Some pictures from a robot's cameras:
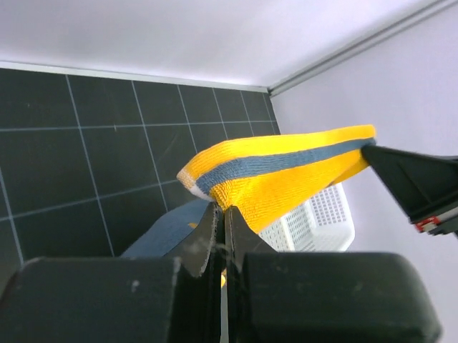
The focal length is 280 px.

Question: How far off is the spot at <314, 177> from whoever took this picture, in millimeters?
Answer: 209

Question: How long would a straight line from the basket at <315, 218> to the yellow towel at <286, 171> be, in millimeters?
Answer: 701

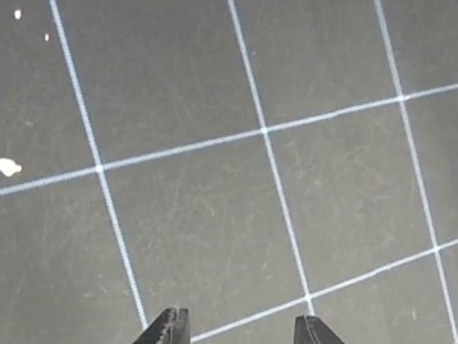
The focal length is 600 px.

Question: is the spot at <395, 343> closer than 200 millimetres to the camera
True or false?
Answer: false

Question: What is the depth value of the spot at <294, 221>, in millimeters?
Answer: 375

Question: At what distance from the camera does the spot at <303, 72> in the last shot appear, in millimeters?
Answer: 391

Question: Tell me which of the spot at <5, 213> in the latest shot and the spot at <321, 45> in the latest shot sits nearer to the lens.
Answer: spot at <5, 213> in the latest shot

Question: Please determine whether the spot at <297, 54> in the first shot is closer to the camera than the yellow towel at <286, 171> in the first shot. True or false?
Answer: false

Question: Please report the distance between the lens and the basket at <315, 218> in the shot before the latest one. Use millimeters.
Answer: 835

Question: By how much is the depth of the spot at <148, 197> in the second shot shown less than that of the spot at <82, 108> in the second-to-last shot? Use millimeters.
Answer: 78

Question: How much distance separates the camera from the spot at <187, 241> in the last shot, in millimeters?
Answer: 348

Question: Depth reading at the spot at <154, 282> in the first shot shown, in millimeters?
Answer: 32

